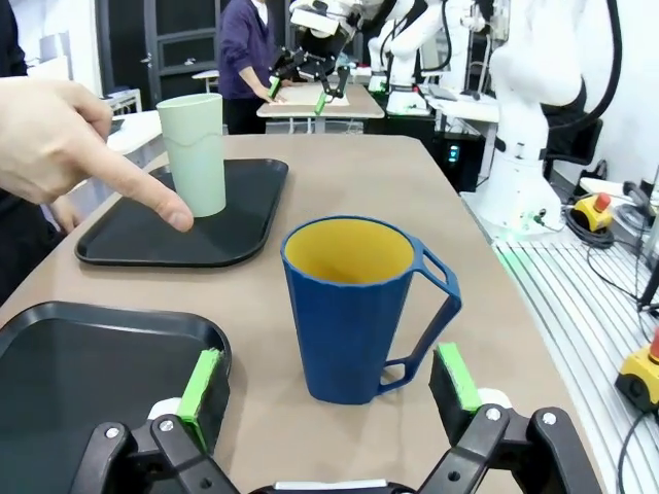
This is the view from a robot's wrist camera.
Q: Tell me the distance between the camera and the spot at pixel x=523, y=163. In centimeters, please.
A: 68.0 centimeters.
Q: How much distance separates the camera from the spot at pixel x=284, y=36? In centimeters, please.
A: 390.9 centimeters.
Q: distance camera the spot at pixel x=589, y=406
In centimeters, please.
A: 37.2 centimeters.
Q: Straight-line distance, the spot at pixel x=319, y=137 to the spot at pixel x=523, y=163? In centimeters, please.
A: 46.0 centimeters.
